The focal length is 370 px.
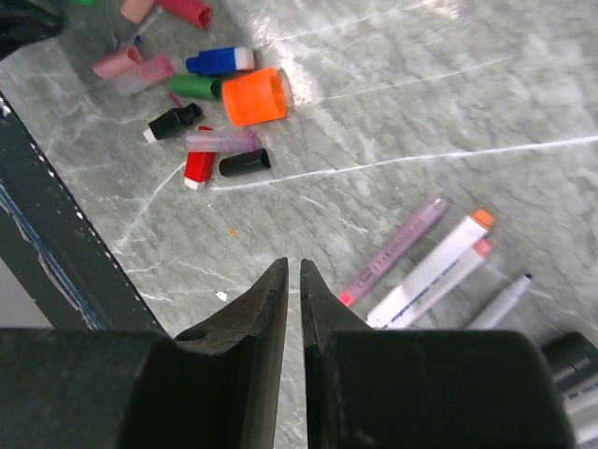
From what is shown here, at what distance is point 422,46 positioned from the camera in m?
0.180

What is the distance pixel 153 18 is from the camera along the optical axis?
0.220m

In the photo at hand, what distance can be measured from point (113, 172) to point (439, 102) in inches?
8.89

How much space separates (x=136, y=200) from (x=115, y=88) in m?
0.078

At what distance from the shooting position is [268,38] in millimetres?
203

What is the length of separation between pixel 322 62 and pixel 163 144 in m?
0.120

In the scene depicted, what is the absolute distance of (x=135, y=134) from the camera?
0.824ft

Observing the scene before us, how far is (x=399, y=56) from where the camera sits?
0.185 m

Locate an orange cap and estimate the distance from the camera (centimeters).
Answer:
(254, 95), 20.0 centimeters

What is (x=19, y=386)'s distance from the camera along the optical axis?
0.104ft

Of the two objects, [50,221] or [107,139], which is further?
[50,221]

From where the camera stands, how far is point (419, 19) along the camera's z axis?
0.581 ft

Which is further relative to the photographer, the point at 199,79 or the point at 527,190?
the point at 199,79

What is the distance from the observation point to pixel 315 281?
116 mm

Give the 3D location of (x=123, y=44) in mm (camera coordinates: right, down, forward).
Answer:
(-116, -114, 232)

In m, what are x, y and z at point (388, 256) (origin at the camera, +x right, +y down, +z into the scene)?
(0.049, 0.020, 0.219)

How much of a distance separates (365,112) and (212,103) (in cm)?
9.5

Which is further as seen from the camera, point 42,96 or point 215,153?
point 42,96
